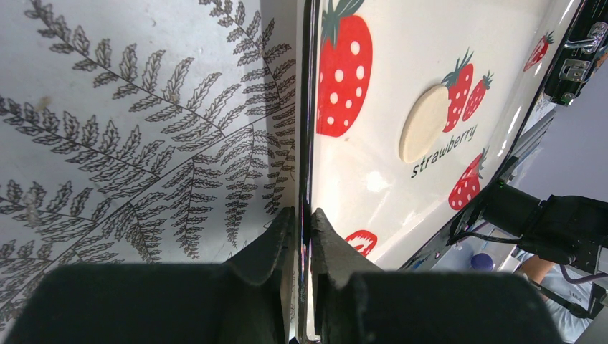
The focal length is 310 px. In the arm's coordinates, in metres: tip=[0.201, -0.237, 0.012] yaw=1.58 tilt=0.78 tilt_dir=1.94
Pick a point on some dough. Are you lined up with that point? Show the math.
Dough: at (425, 122)
Spot straight below the gripper: (295, 209)
Offset right in the image ≈ 0.106 m
Offset up in the image ≈ 0.015 m
Image right, in the arm's axes = (cos(yaw), sin(yaw)) = (cos(1.58), sin(1.58)) = (-0.009, 1.000)
Image up, in the arm's axes = (-sin(yaw), cos(yaw)) = (-1.000, -0.009)
Move = offset right × image right + offset up × image up = 0.106 × (-0.009, 1.000) + 0.015 × (-1.000, -0.009) = (-0.016, 0.106) m
Goal = tip + move = (0.201, -0.237) + (-0.016, 0.106) = (0.185, -0.131) m
Distance to move = √((-0.016)² + 0.106²) = 0.107 m
Lined up (within 0.02 m)? 0.107 ≥ 0.02, so no
